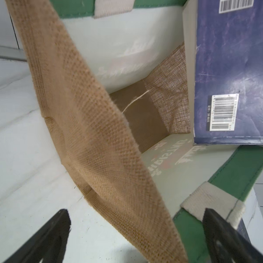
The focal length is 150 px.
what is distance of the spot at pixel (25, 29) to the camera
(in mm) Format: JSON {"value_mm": 91}
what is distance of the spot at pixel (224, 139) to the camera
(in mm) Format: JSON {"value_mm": 150}
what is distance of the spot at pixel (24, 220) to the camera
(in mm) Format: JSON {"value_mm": 226}
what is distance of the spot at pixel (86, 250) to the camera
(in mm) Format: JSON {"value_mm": 253}
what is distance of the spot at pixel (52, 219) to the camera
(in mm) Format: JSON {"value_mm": 82}
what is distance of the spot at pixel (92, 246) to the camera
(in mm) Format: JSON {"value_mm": 259}
